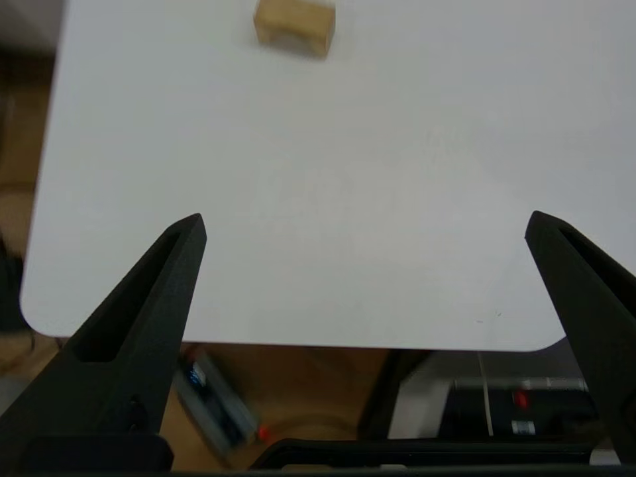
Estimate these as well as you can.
<question>In this picture, how far from the camera is point column 332, row 307 (cm)?</question>
<answer>32.5 cm</answer>
<question>In this picture, how far from the camera is point column 108, row 331 (cm)?</question>
<answer>8.6 cm</answer>
<question>In this picture, how far from the camera is point column 212, row 211 (cm)?</question>
<answer>34.1 cm</answer>
<question>In this picture, how far from the camera is point column 270, row 190 (cm)?</question>
<answer>34.2 cm</answer>
<question>In this picture, how far from the camera is point column 478, row 299 (cm)?</question>
<answer>32.2 cm</answer>
<question>In this picture, how far from the camera is point column 491, row 254 (cm)?</question>
<answer>32.8 cm</answer>
<question>How far off is point column 509, row 150 from whoever took this picture (cm)?</question>
<answer>34.2 cm</answer>
